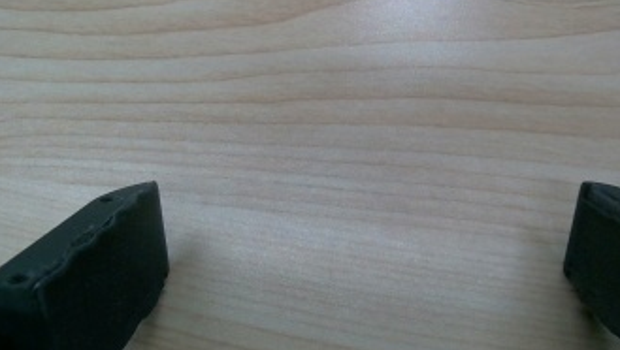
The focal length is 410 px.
1. How much farther away does the spot at (32, 96) sit than the spot at (355, 345)? Reply in plain English.
3 cm farther.
2. Distance from camera to the spot at (14, 241): does it exceed 4.1 cm?
Yes
3. Estimate how far the spot at (355, 345) lies from the spot at (32, 96) in the physical scene. Reply in plain English.
About 11 cm apart.
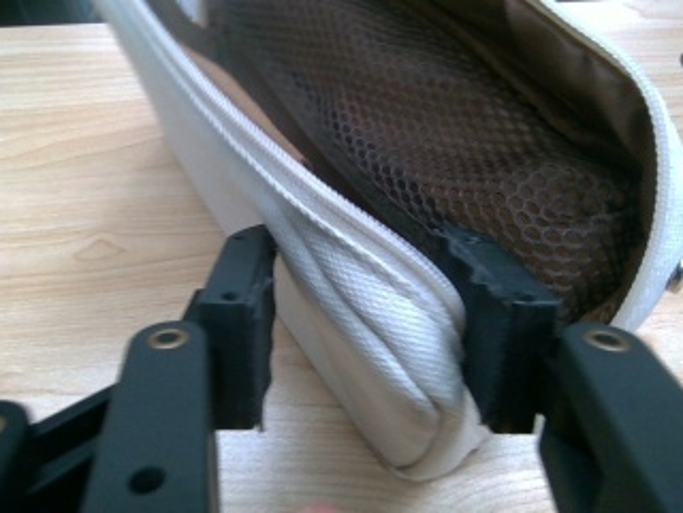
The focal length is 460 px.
4. How much farther away does the spot at (398, 338) sit than the spot at (588, 377)? Reply in plain English.
2 cm farther.
5. Distance from camera to the spot at (617, 41): does it exceed 60 cm?
No
6. Estimate how far the spot at (617, 41) lies from the spot at (588, 377) in the physical scene. Reply in plain English.
About 31 cm apart.
